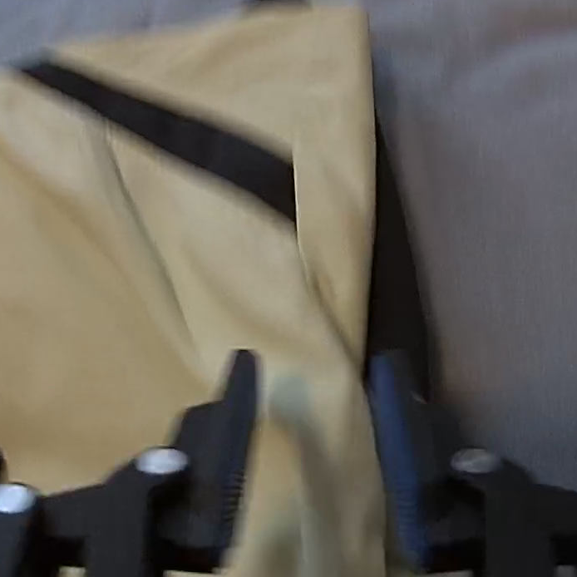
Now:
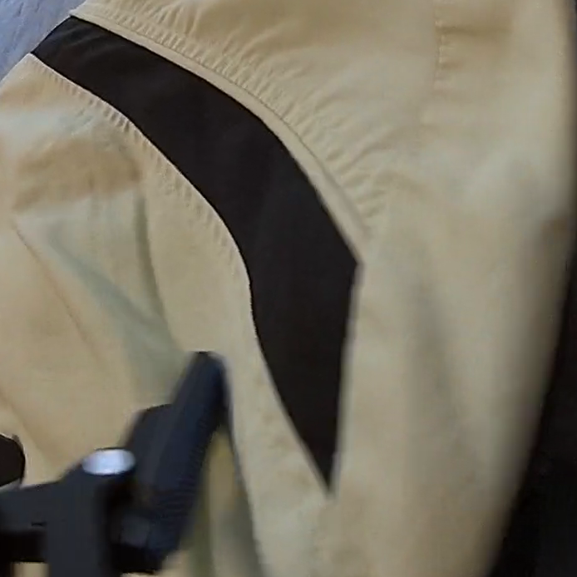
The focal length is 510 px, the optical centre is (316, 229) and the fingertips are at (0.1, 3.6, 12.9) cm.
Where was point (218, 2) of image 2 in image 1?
[182, 73]
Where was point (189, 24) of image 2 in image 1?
[156, 83]
